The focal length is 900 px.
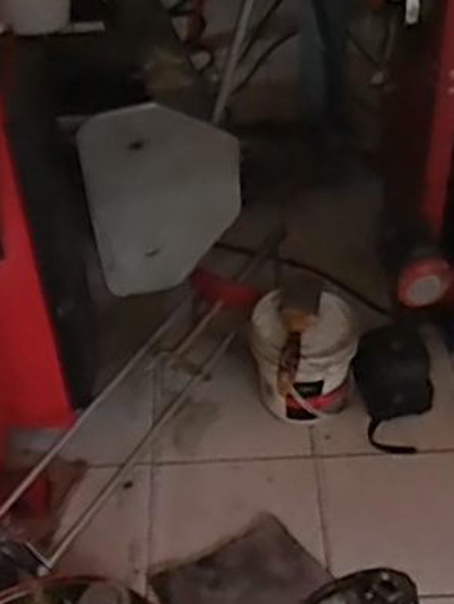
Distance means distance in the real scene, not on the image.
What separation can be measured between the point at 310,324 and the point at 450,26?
35.8 centimetres

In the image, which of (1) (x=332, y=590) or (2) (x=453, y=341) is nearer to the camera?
(1) (x=332, y=590)

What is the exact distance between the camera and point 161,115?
0.91 metres

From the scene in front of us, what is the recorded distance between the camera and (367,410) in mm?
1103

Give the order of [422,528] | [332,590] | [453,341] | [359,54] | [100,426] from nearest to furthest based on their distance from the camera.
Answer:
[332,590] → [422,528] → [100,426] → [453,341] → [359,54]

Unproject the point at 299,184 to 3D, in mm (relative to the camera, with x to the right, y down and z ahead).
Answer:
(119, -190, 1489)

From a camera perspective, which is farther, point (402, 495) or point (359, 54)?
point (359, 54)

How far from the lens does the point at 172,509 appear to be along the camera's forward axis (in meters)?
1.03

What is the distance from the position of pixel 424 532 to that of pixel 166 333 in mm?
389

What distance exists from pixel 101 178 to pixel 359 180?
0.63m

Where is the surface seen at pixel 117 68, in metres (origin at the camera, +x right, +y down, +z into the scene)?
(-0.154, -0.327, 1.306)

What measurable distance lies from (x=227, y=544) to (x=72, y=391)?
252 mm

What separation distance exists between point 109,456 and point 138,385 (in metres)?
0.09

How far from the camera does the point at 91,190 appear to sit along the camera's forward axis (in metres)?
0.92

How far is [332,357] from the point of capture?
1.05 meters

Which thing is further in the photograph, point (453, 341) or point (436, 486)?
point (453, 341)

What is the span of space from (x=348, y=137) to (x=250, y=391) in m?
0.49

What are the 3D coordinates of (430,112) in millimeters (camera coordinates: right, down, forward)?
(230, -213, 1034)

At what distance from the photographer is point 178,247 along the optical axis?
1.01 metres

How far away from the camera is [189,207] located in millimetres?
988

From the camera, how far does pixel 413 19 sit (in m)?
1.00

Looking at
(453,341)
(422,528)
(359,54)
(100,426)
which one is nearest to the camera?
(422,528)

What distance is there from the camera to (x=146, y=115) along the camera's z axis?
0.89m
